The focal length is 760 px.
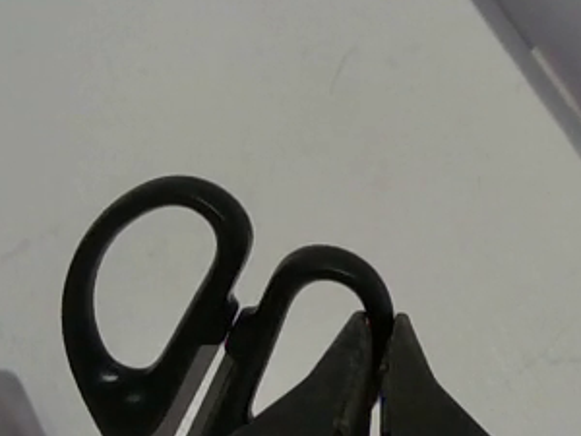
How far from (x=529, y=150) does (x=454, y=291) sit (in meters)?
0.11

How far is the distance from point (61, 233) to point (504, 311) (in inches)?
8.80

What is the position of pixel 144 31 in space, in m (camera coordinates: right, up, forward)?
(-0.080, 0.104, 0.447)

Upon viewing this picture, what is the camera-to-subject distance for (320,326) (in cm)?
37.2

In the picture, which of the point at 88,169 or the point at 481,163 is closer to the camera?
the point at 88,169

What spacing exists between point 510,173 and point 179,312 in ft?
0.68

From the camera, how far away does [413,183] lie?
16.61 inches

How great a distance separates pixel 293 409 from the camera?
0.10m

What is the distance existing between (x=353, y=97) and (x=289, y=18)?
0.07 m

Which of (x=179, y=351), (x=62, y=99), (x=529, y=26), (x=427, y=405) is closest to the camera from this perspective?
(x=427, y=405)

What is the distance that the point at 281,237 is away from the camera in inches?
15.49

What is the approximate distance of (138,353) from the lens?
35.3 cm

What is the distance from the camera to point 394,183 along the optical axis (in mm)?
420

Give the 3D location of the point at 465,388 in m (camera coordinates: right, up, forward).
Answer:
(0.087, -0.084, 0.365)

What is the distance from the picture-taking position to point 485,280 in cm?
39.7

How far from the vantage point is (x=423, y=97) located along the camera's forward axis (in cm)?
45.4

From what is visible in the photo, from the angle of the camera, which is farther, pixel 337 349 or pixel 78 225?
pixel 78 225

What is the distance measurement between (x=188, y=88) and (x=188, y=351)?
0.30 metres

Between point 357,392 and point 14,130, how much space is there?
1.109ft

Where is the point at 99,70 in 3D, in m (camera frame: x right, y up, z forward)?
(-0.100, 0.078, 0.429)

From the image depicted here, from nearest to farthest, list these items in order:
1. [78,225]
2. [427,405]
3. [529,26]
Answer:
[427,405] → [78,225] → [529,26]

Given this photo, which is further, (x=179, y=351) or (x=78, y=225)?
(x=78, y=225)

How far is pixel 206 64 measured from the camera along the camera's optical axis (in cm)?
44.2
